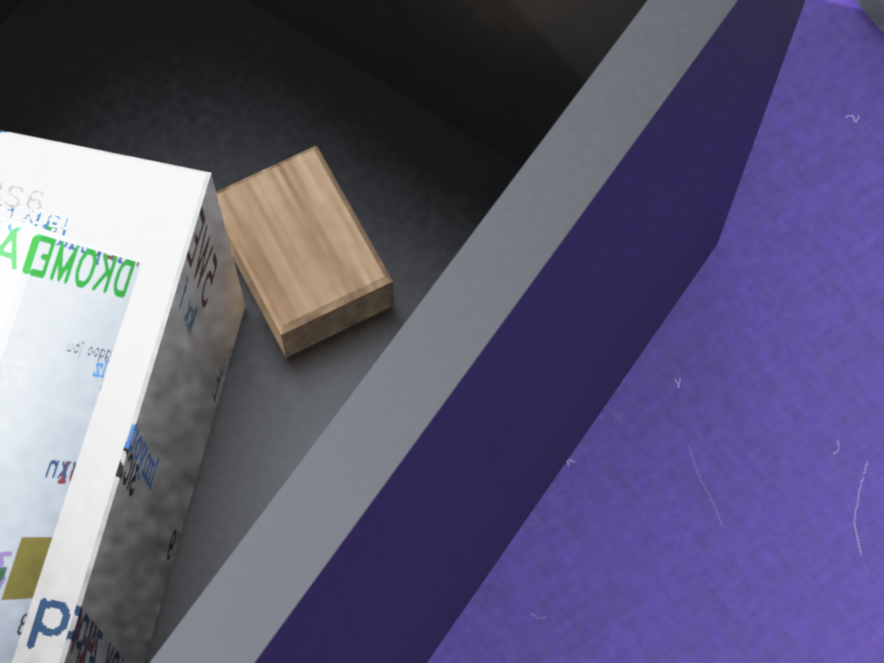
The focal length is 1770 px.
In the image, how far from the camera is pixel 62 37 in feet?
1.529

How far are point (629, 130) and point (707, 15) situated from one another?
2.4 cm

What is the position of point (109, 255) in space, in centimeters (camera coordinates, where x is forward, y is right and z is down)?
(26.4, -5.0, -1.1)

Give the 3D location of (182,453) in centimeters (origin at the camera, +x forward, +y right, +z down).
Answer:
(39.9, -5.9, 2.8)

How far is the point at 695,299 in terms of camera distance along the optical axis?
443 mm

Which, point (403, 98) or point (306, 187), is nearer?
point (306, 187)

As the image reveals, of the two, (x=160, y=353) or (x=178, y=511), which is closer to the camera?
(x=160, y=353)

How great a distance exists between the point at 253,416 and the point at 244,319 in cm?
2.6

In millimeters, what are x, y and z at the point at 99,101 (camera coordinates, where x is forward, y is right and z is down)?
(459, -89, -60)

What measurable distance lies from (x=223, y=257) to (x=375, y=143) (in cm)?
7.1

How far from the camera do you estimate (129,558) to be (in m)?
0.368

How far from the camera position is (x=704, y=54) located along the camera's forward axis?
0.913 ft

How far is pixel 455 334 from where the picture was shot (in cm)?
25.6

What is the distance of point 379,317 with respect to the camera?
0.437 meters

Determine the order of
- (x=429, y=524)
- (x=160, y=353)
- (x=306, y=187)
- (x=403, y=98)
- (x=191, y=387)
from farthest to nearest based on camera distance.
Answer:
(x=403, y=98) → (x=306, y=187) → (x=191, y=387) → (x=160, y=353) → (x=429, y=524)

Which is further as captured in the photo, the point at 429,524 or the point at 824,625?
the point at 824,625

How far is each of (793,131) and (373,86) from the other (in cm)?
11.0

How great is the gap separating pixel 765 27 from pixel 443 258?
0.143 m

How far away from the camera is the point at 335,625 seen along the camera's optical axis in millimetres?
277

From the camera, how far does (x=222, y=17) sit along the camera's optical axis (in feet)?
1.537

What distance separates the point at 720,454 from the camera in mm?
428

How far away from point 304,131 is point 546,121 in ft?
0.226

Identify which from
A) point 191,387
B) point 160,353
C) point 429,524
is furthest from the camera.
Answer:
point 191,387
